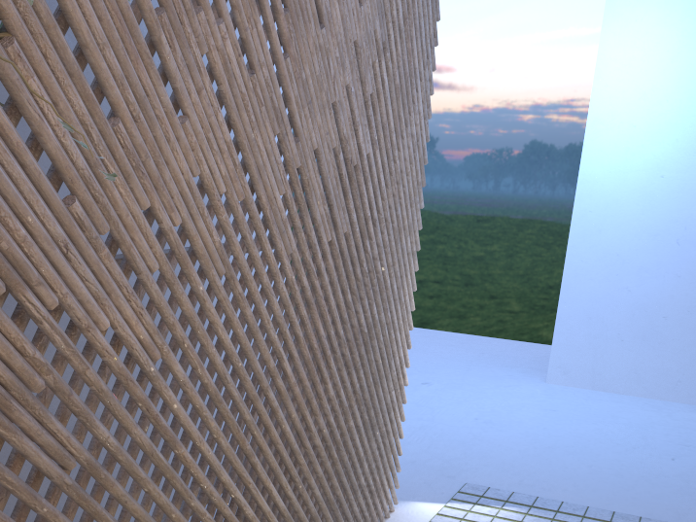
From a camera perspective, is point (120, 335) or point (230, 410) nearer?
point (120, 335)

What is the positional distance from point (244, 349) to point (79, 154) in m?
0.99

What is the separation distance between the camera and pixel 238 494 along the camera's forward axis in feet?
8.48

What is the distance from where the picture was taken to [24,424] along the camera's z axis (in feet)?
5.24

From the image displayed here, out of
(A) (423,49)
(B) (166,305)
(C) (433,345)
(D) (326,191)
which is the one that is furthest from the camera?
(C) (433,345)

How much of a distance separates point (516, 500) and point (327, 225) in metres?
2.85

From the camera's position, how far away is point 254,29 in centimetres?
258

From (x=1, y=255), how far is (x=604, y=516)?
4453 mm

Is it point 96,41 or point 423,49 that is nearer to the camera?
point 96,41

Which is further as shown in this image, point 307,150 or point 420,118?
point 420,118

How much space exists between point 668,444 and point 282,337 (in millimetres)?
5082

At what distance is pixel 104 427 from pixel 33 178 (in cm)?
55

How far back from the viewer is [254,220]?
2.65 meters

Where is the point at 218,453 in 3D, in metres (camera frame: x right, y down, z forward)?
(-0.43, 0.61, 2.59)

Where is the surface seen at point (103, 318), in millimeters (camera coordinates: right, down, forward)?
(-545, 128, 1854)

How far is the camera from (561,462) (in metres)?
6.16

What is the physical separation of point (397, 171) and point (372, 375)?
0.98 meters

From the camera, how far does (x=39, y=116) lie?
1.67 metres

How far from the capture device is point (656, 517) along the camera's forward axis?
16.6 feet

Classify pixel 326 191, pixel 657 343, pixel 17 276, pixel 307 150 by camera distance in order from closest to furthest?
pixel 17 276 → pixel 307 150 → pixel 326 191 → pixel 657 343

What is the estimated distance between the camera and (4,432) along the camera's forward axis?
1.54m

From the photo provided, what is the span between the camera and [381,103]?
3887 millimetres

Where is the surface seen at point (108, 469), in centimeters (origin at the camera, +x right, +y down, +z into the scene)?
(-61, 51, 197)
